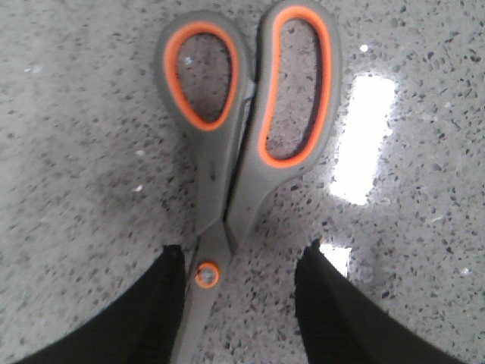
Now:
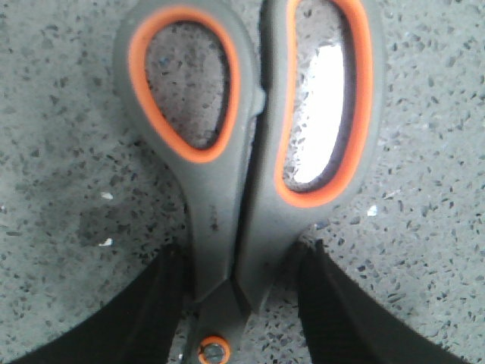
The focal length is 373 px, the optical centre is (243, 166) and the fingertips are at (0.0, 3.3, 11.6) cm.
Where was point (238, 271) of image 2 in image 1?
[228, 214]
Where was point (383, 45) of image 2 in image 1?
[340, 53]
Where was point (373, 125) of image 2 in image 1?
[331, 110]
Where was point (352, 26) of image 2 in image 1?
[320, 39]
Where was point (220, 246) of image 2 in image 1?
[215, 192]
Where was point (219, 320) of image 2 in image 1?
[212, 250]
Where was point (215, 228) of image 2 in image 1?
[213, 179]
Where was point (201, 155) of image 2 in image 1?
[207, 126]
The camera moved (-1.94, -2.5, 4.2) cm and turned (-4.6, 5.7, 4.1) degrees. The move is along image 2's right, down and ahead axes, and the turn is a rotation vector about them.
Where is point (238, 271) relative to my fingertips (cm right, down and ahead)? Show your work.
In image 1: (228, 214)
Lens distortion: small
Corrected for the turn = (228, 214) rotated by (4.6, -5.7, -4.1) degrees = (193, 186)
Parallax in y = 186 - 271 = -85 px
Pixels from centre = 186 - 166 = 20 px
Depth = (focal length × move down - pixels from centre × move ahead) / parallax = (373 × (-2.5) - 20 × 4.2) / (-85) = (-932.5 - 84) / (-85) = -1016.5 / (-85) = 12.0 cm
Right of the camera = (x - centre x) × depth / focal length = (238 - 243) × 12.0 / 373 = -0.2 cm
Down from the camera = (y - centre y) × depth / focal length = (271 - 166) × 12.0 / 373 = 3.4 cm
Offset = (right, down, depth) - fingertips = (-0.2, 3.4, 12.0) - (0.0, 3.3, 11.6) = (-0.2, 0.1, 0.4) cm
Between the fingers? yes
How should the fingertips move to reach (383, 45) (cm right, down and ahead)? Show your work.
In image 1: (340, 53)
Lens distortion: small
Corrected for the turn = (340, 53) rotated by (4.6, -5.7, -4.1) degrees = (294, 17)
Parallax in x = 294 - 383 = -89 px
Pixels from centre = 294 - 243 = 51 px
Depth = (focal length × move right - pixels from centre × move ahead) / parallax = (373 × (-1.94) - 51 × 4.2) / (-89) = (-723.62 - 214.2) / (-89) = -937.82 / (-89) = 10.5 cm
Right of the camera = (x - centre x) × depth / focal length = (383 - 243) × 10.5 / 373 = 3.9 cm
Down from the camera = (y - centre y) × depth / focal length = (45 - 166) × 10.5 / 373 = -3.4 cm
Offset = (right, down, depth) - fingertips = (3.9, -3.4, 10.5) - (0.0, 3.3, 11.6) = (3.9, -6.7, -1.1) cm
Between the fingers? no
